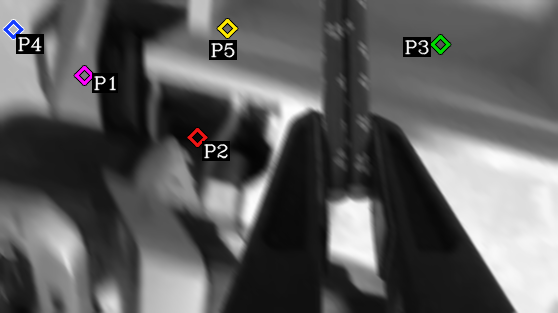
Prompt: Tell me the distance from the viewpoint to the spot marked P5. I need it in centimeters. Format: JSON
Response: {"answer_cm": 37.6}

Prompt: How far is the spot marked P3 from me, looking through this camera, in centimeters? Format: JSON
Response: {"answer_cm": 42.7}

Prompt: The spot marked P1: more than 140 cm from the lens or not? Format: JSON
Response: {"answer": false}

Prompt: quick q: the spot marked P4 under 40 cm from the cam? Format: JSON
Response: {"answer": false}

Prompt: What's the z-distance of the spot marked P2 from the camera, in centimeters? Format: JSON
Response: {"answer_cm": 89.5}

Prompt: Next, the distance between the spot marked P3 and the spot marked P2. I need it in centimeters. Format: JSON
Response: {"answer_cm": 58.8}

